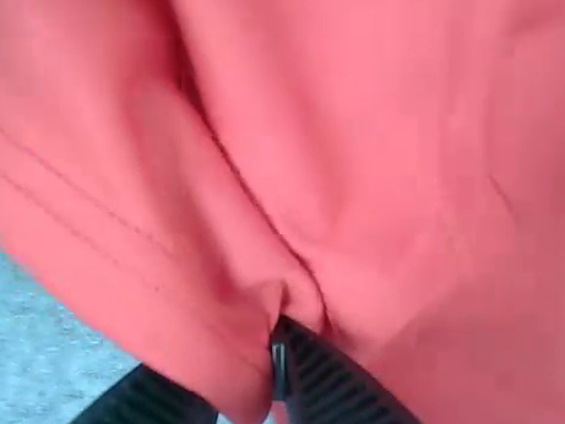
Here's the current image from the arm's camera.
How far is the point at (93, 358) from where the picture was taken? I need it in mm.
153 mm
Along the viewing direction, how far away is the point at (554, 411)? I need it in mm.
147 mm
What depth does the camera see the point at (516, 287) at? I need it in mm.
140 mm
